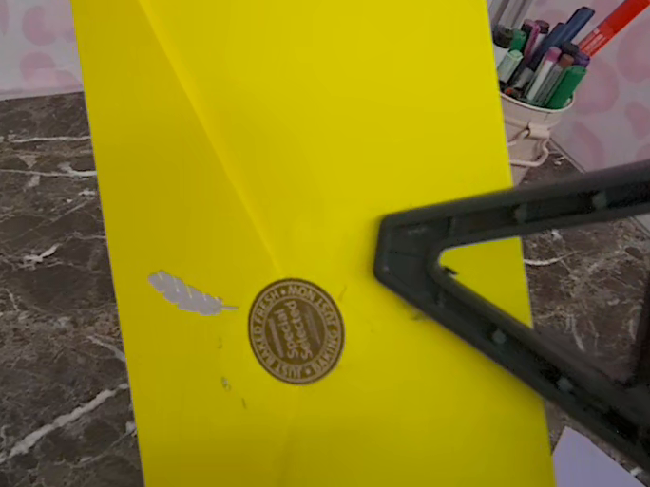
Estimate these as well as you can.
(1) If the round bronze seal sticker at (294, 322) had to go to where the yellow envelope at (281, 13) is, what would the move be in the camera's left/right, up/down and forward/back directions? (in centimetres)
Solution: 0.3 to the left; 6.7 up; 0.5 back
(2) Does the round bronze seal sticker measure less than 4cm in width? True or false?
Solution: True.
